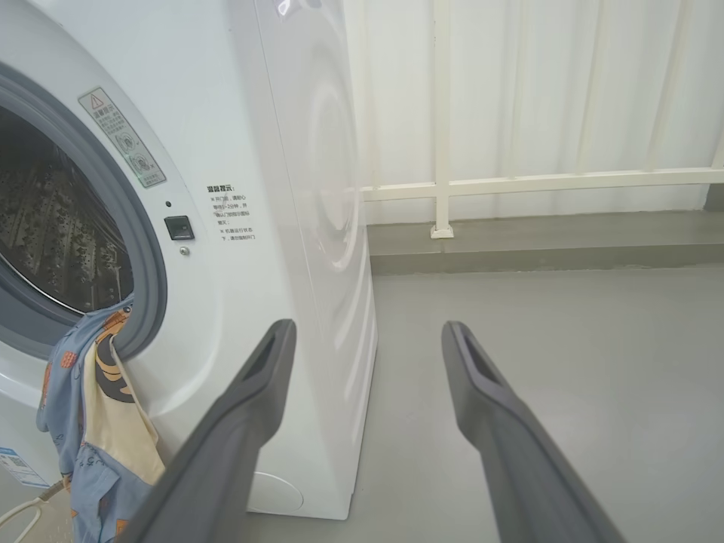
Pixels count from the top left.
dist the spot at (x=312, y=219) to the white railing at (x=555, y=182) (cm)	100.6
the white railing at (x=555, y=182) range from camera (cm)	114.4
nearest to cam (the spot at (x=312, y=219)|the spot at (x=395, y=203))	spot at (x=312, y=219)
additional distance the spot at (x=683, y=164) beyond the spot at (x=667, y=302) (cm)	20.9
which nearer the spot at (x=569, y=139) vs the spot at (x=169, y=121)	spot at (x=169, y=121)
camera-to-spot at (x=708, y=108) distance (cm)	105.0
